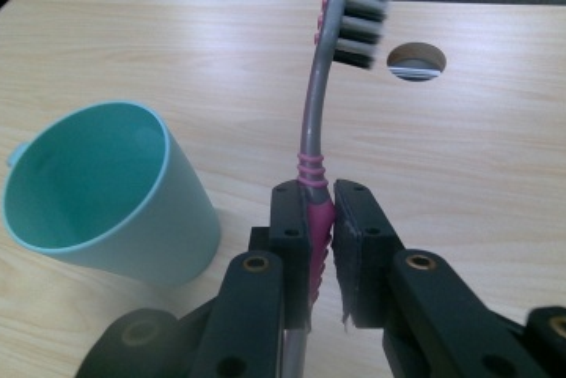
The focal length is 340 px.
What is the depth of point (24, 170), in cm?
17.8
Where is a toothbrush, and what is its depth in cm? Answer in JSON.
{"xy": [352, 37], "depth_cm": 10.4}
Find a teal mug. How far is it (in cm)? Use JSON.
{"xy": [107, 208], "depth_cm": 23.1}
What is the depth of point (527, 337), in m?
0.057
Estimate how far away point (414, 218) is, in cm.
23.3
